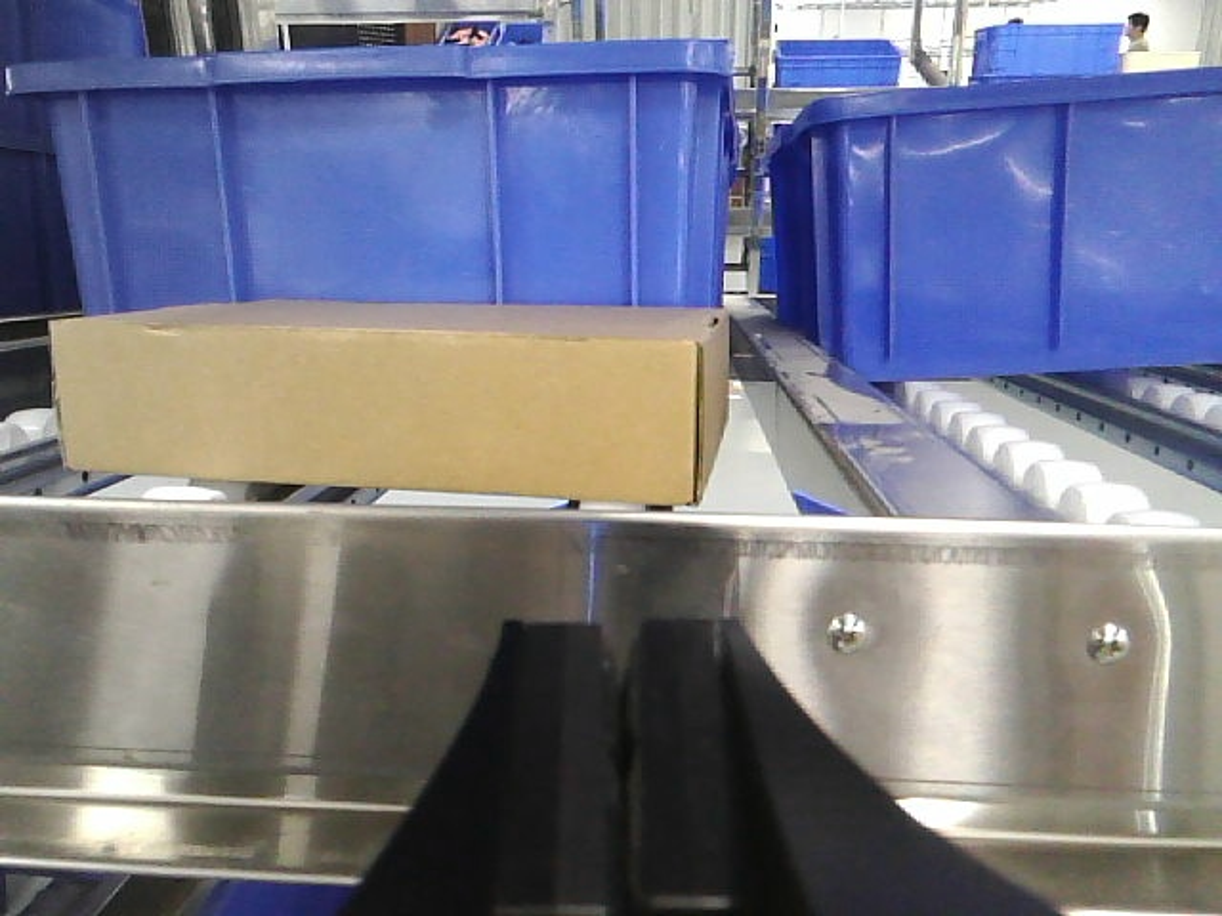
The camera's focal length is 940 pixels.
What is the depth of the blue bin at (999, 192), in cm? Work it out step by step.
True size ≈ 17.3 cm
Opposite edges: (993, 86), (1011, 370)
Size in the image = √((1011 − 993)² + (370 − 86)²) = 285 px
Depth = focal length × true size ÷ size in the image = 940 × 17.3 ÷ 285 = 57.1 cm
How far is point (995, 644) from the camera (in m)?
0.225
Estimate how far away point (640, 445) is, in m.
0.324
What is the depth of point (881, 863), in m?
0.068
